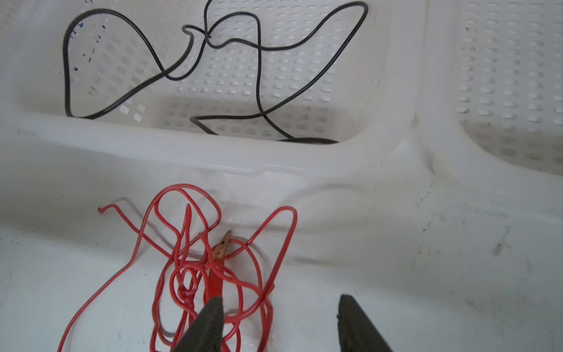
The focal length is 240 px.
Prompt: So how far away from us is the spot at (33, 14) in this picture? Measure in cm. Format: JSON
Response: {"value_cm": 18.1}

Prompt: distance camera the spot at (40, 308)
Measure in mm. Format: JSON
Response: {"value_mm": 228}

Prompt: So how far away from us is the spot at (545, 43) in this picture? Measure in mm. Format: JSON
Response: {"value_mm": 197}

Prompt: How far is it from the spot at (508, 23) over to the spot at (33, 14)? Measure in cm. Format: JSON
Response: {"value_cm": 38.6}

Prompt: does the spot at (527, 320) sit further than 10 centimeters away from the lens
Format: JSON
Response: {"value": true}

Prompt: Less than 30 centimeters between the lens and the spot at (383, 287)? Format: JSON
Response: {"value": true}

